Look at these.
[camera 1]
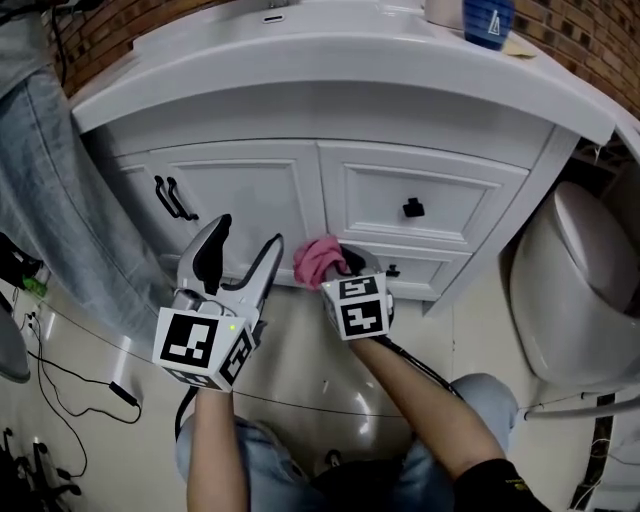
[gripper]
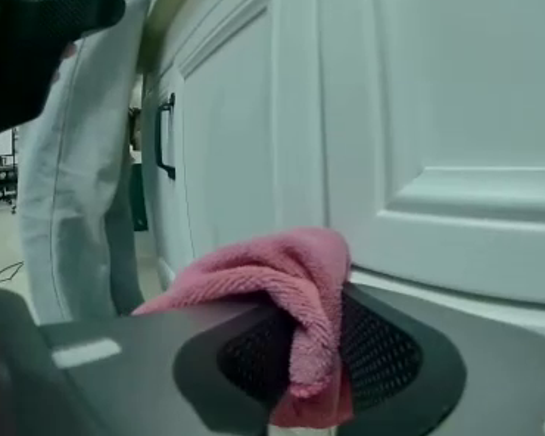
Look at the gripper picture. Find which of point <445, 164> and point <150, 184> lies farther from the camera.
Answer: point <150, 184>
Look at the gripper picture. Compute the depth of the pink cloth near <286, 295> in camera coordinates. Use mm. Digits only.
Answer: 76
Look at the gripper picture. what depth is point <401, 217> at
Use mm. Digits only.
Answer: 82
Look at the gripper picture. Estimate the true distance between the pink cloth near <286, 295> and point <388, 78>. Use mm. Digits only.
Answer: 94
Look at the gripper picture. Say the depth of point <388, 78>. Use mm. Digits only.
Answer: 72
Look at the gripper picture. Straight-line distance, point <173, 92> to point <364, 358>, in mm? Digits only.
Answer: 382
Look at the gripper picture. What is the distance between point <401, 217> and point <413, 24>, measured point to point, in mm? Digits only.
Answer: 83
